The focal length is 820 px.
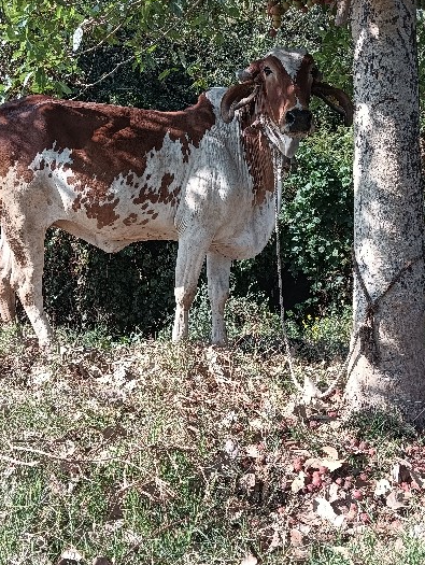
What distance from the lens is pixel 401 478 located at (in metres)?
3.77

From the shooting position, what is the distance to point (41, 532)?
295cm

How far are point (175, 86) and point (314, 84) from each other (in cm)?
413

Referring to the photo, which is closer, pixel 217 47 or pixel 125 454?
pixel 125 454

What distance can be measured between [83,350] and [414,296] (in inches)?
89.4

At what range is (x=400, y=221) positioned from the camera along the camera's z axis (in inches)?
169

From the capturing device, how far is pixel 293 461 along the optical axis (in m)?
3.77

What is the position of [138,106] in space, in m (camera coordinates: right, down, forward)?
(-0.79, -1.87, 8.66)

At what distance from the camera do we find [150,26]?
20.5ft

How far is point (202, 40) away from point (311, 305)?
333 cm

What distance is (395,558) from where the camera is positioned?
9.64 ft

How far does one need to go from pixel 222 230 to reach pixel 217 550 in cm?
285

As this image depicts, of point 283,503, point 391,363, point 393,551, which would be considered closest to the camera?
point 393,551

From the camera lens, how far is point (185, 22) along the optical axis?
636 cm

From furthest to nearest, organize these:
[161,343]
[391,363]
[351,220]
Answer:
[351,220], [161,343], [391,363]

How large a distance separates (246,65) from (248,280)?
8.24 feet

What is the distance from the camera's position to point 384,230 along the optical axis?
431cm

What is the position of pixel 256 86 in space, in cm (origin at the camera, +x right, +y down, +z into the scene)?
(28, -126, 523)

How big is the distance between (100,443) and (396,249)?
6.01 ft

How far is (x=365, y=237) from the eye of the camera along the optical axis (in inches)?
173

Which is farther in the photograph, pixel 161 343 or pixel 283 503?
pixel 161 343

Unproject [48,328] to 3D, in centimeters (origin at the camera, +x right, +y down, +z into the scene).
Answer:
(-116, 33, 585)

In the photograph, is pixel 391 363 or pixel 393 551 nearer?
pixel 393 551
